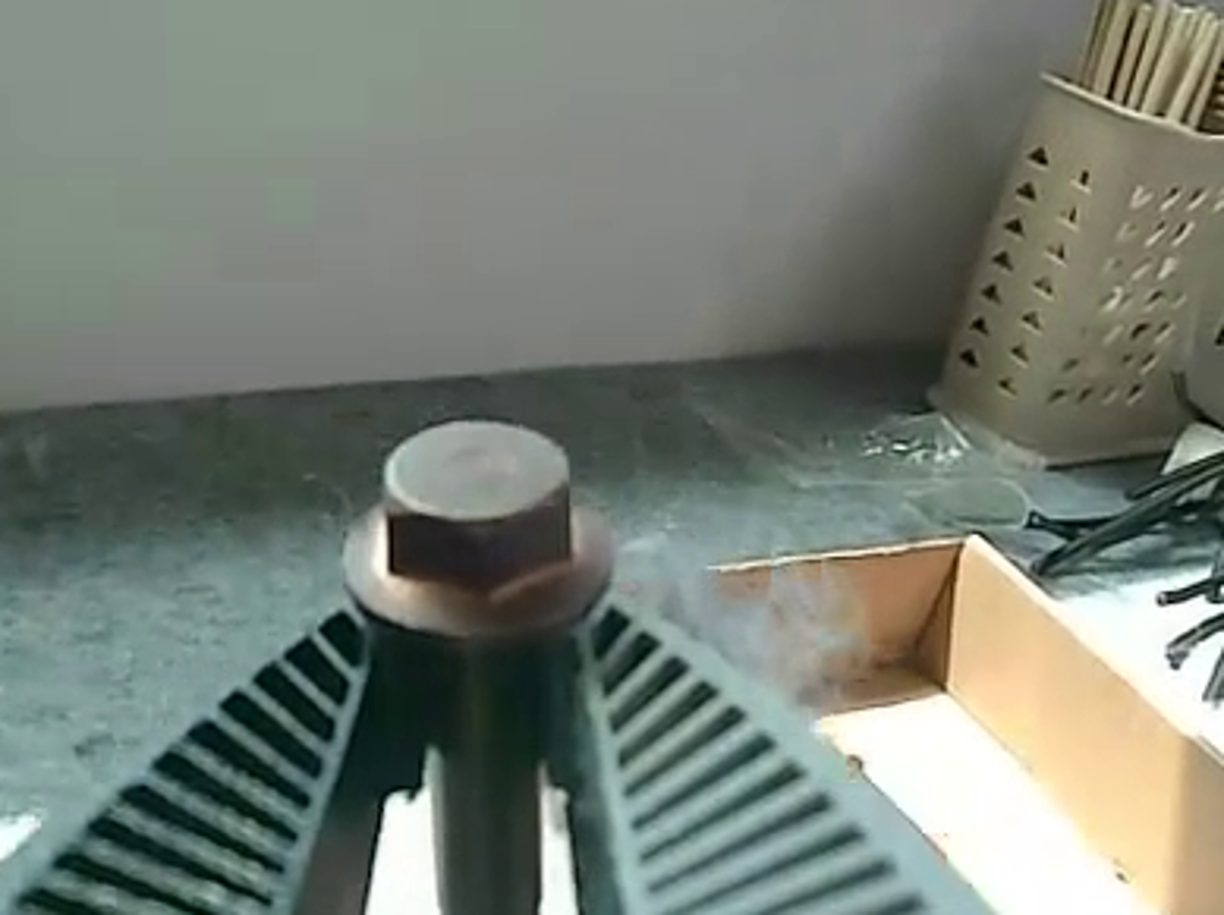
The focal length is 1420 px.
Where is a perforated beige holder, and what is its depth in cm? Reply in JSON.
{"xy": [1143, 253], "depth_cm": 56.4}
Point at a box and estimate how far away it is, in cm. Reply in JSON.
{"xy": [1137, 866], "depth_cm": 39.1}
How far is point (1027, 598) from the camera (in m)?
0.425
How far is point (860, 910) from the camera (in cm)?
8.1
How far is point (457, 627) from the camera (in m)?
0.107
